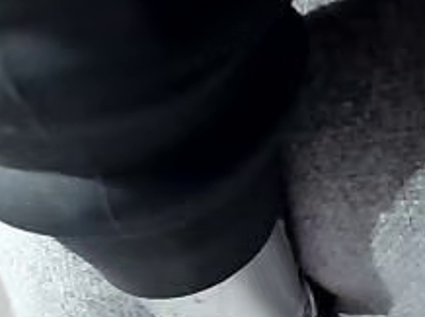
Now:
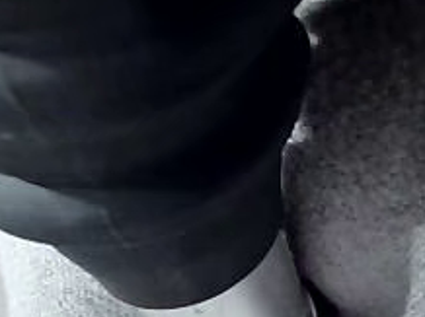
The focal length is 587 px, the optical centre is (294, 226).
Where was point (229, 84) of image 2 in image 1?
on the gripper
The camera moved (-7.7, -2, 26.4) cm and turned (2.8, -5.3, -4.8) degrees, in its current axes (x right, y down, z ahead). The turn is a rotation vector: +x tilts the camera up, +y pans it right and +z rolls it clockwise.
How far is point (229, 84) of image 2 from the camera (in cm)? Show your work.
Match in image 1: it moves with the camera, so can't triangulate
Estimated depth: about 6.2 cm
